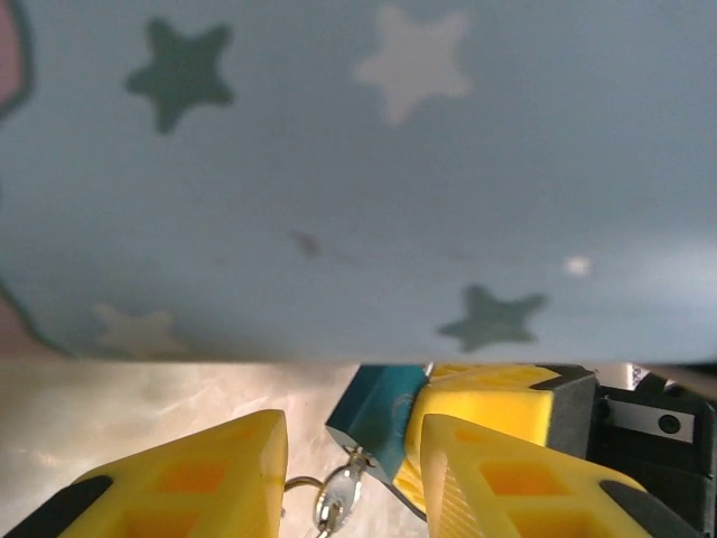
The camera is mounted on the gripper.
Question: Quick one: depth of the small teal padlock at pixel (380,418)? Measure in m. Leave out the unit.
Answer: 0.098

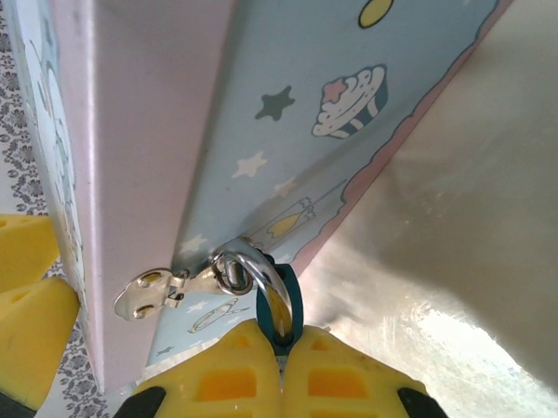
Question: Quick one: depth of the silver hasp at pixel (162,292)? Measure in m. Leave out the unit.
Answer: 0.094

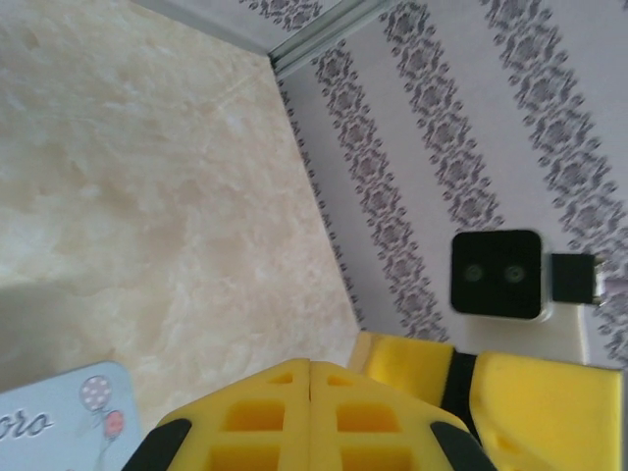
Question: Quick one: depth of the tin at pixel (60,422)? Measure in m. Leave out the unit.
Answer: 0.184

